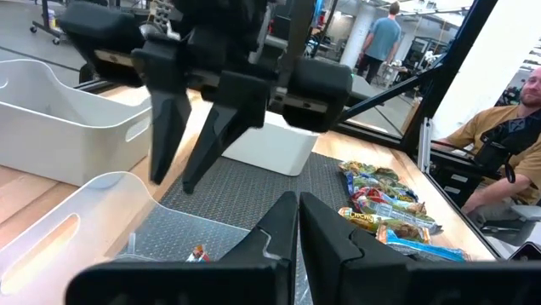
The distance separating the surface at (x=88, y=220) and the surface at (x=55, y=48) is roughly 3.995 m.
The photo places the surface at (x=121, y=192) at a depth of 0.266 m.
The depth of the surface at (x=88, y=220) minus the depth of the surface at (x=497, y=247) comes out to -0.221 m.
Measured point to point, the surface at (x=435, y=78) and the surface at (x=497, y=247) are 0.415 m apart.
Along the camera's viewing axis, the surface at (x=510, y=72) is 2.679 m out.
